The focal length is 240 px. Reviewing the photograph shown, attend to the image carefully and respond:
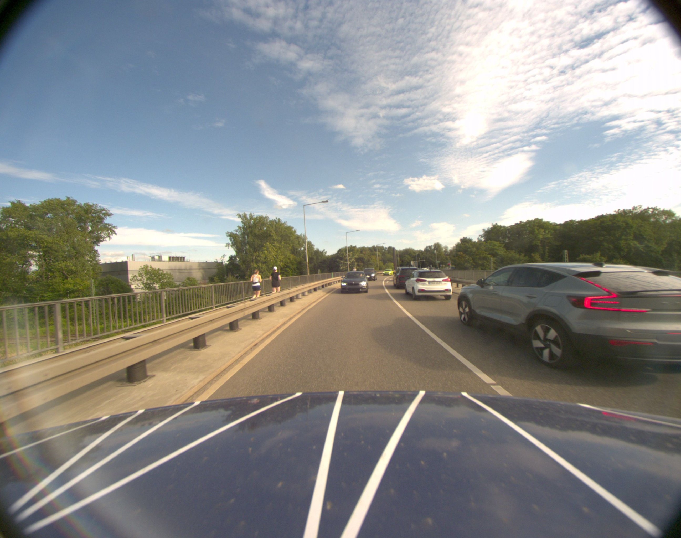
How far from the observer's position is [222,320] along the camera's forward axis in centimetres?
472

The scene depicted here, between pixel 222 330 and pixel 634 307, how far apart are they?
6.19 m

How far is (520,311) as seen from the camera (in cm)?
418

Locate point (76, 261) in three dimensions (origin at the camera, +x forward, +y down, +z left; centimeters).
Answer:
(6856, -288, 7597)

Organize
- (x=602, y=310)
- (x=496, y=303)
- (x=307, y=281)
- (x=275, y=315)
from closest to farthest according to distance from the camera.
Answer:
(x=602, y=310)
(x=496, y=303)
(x=275, y=315)
(x=307, y=281)

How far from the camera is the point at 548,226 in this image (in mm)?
76285

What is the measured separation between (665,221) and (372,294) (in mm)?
105064

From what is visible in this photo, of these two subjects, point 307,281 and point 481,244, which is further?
point 481,244

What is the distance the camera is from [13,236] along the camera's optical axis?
5824 cm

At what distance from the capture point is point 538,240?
73.7 metres

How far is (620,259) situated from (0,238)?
144m

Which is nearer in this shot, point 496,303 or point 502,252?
point 496,303

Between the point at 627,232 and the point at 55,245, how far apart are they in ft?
483

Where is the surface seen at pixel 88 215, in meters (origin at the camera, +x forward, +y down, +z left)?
(74.03, -17.24, 78.49)

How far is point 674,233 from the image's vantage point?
2712 inches

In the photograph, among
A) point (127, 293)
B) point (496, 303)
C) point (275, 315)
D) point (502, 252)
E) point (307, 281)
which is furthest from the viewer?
point (502, 252)

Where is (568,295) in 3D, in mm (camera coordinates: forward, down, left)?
(3375, 341, -3193)

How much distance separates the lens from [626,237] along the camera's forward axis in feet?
210

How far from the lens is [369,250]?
7417 cm

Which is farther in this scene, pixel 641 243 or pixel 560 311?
pixel 641 243

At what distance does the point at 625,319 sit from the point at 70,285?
85883mm

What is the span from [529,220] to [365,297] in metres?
91.8

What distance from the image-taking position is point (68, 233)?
67.1 meters
